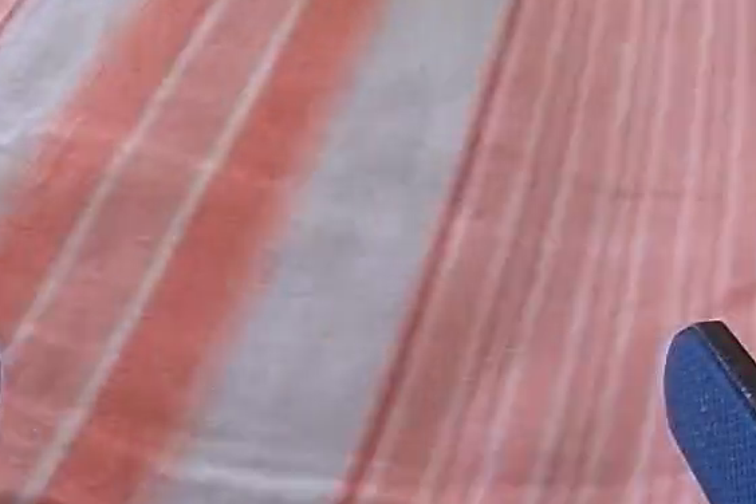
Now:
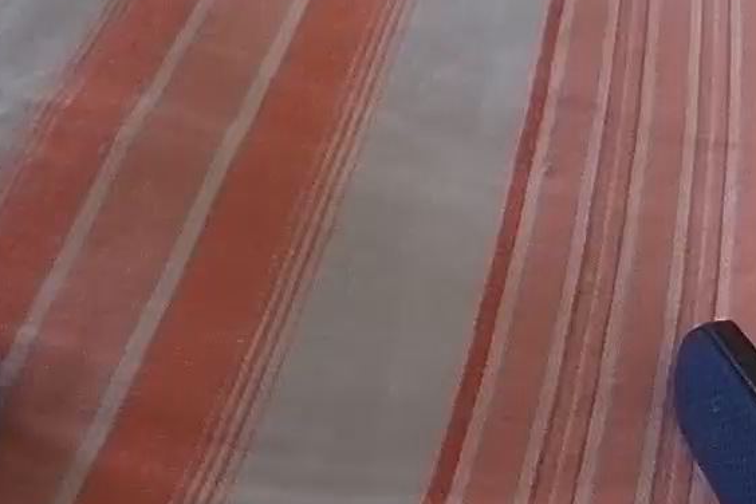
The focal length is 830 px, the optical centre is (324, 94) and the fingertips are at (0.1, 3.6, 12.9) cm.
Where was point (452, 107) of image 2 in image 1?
[394, 154]
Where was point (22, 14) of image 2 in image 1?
[29, 55]
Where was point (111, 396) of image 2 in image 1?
[92, 385]
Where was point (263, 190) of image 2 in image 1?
[229, 219]
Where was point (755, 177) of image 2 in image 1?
[663, 225]
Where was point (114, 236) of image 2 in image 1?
[101, 251]
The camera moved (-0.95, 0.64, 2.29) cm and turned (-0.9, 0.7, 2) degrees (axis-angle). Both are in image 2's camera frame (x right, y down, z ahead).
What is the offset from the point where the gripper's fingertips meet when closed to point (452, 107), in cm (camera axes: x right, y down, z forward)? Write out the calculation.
Match in image 1: (394, 154)
Lens distortion: small
Corrected for the turn = (394, 154) rotated by (0.9, -0.7, -2) degrees = (386, 139)
Parallax in x = 386 - 452 = -66 px
Pixels from centre = 386 - 324 = 62 px
Depth = (focal length * move right - pixels from centre * move ahead) / parallax = (830 * (-0.95) - 62 * 2.29) / (-66) = (-788.5 - 141.98) / (-66) = -930.48 / (-66) = 14.1 cm
Right of the camera = (x - centre x) * depth / focal length = (452 - 324) * 14.1 / 830 = 2.2 cm
Down from the camera = (y - centre y) * depth / focal length = (107 - 94) * 14.1 / 830 = 0.2 cm
Offset = (right, down, depth) - fingertips = (2.2, 0.2, 14.1) - (0.1, 3.6, 12.9) = (2.1, -3.4, 1.2) cm
Would the fingertips close on that exact spot? no
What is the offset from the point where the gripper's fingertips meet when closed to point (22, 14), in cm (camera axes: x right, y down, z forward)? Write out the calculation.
Match in image 1: (29, 55)
Lens distortion: too large to triangulate
Depth: about 15.6 cm
Right of the camera: about -6.0 cm
Down from the camera: about -1.6 cm
Offset = (right, down, depth) - fingertips = (-6.0, -1.6, 15.6) - (0.1, 3.6, 12.9) = (-6.1, -5.2, 2.7) cm
Would the fingertips close on that exact spot? no
